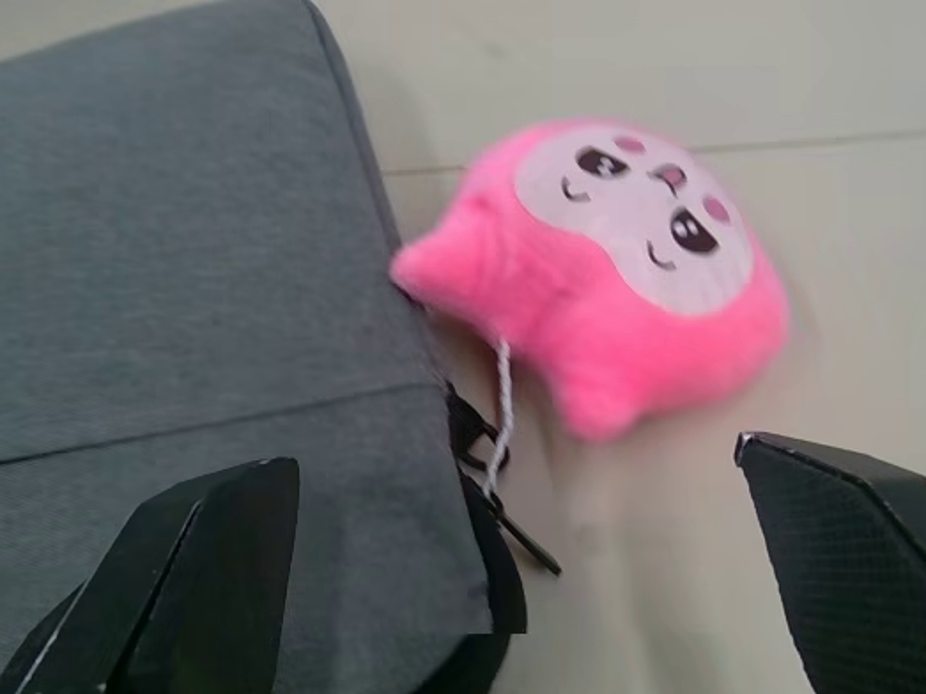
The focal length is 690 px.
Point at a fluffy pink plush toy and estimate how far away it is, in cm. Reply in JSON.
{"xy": [594, 252], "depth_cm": 17.0}
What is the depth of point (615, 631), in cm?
17.3
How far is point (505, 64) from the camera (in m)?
0.32
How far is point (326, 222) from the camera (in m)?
0.18
